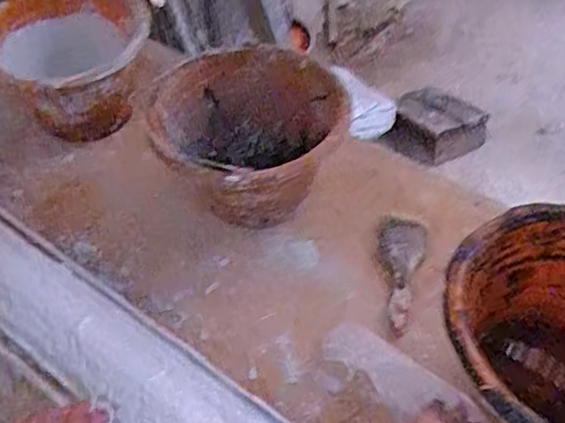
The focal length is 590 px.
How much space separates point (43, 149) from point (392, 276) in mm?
591

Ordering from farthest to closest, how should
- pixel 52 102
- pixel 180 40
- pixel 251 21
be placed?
pixel 251 21 > pixel 180 40 > pixel 52 102

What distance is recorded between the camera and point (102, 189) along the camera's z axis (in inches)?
33.77

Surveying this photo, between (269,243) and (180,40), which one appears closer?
(269,243)

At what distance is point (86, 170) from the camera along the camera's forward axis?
0.89 meters

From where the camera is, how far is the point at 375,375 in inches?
25.85

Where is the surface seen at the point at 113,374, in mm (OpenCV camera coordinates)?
(-182, 176, 625)

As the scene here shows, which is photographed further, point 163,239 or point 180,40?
point 180,40

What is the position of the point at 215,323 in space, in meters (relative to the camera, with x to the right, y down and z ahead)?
(-0.082, 0.138, 0.719)

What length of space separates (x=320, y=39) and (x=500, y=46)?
654 mm

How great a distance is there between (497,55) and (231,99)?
1.59m

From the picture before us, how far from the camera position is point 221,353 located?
695mm

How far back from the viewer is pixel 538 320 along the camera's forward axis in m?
0.67

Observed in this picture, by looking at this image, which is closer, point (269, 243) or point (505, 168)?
point (269, 243)

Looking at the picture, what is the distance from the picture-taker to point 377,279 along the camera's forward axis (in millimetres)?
733

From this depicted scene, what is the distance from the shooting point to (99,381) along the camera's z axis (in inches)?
24.72

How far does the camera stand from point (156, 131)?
2.601 ft

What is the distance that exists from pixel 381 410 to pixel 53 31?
819 mm

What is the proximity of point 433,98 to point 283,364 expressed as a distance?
137.7 cm

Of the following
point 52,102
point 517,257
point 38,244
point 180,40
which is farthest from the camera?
point 180,40

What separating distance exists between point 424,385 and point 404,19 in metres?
1.90

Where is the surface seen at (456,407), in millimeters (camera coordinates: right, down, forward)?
(171, 193, 584)

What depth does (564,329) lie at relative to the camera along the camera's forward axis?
0.67 meters
